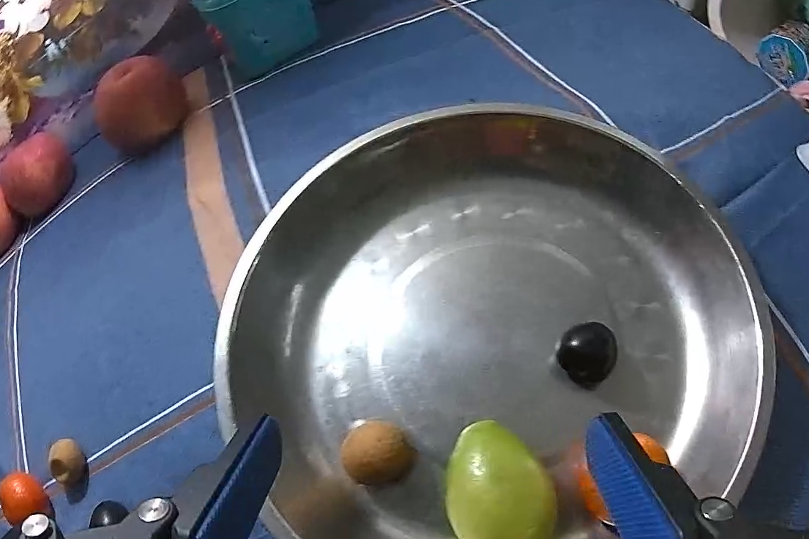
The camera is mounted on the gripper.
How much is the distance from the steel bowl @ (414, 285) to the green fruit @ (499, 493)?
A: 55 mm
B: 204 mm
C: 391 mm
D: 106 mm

D

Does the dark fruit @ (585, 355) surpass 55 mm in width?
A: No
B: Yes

A

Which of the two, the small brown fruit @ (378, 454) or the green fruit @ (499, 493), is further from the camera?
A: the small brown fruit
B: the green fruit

A

